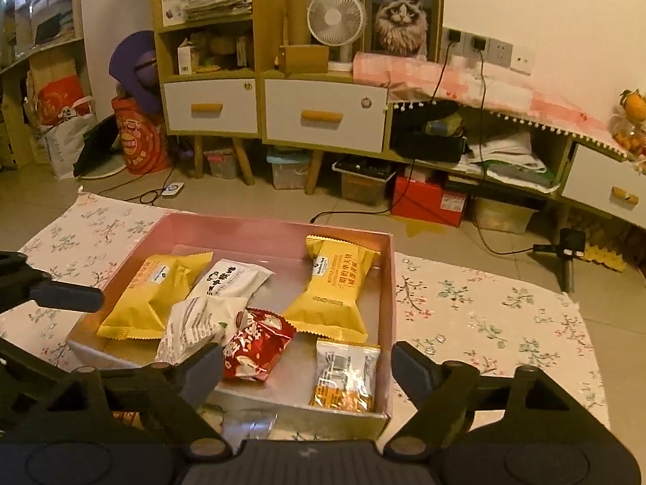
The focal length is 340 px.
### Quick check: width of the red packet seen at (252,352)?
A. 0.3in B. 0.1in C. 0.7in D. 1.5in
D

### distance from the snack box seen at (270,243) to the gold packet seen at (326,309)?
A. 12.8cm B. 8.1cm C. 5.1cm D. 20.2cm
A

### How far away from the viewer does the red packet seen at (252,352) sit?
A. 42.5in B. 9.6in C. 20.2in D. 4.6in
B

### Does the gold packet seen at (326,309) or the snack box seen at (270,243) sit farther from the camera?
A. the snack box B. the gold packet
A

